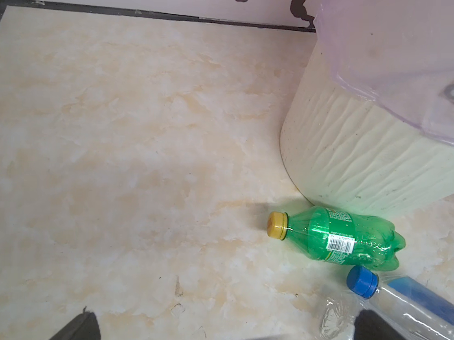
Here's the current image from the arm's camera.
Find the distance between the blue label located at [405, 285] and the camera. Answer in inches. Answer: about 13 inches
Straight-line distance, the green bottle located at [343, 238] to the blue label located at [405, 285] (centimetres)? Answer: about 10 centimetres
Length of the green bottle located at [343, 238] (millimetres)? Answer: about 165 millimetres
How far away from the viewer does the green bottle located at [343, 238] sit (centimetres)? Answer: about 31 centimetres
